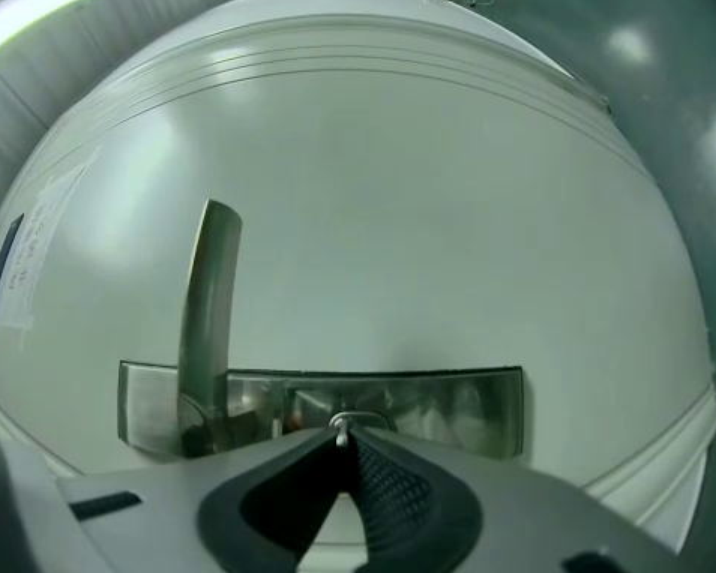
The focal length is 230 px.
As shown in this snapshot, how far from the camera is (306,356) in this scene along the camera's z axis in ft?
0.476

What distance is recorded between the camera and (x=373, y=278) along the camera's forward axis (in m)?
0.169

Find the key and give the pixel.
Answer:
(341, 426)

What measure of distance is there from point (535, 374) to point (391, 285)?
0.140 metres

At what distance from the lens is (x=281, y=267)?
16.8cm

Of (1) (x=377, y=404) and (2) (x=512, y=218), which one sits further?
(2) (x=512, y=218)

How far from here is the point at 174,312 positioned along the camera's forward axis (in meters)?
0.151

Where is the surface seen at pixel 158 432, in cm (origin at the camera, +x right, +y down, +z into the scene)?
(-14.5, 10.1, 10.8)

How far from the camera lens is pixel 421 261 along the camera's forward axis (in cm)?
17.7

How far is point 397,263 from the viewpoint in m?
0.175

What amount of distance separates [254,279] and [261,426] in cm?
10.5

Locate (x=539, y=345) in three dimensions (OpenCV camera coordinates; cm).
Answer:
(15.4, 4.5, 15.9)

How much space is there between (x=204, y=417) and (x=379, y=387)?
0.099 m

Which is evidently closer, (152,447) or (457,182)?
(152,447)

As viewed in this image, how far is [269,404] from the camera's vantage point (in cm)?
12.1

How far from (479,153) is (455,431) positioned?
0.930ft

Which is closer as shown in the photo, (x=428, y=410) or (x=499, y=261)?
(x=428, y=410)

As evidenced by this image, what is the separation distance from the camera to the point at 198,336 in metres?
0.082
